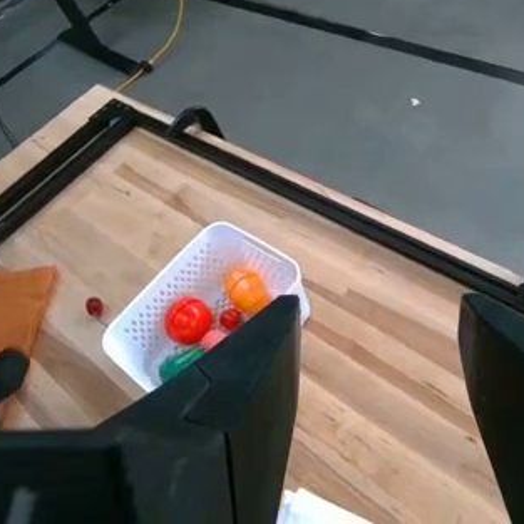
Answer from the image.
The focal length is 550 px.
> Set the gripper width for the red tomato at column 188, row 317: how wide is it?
around 5.2 cm
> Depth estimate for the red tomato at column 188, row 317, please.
around 62.0 cm
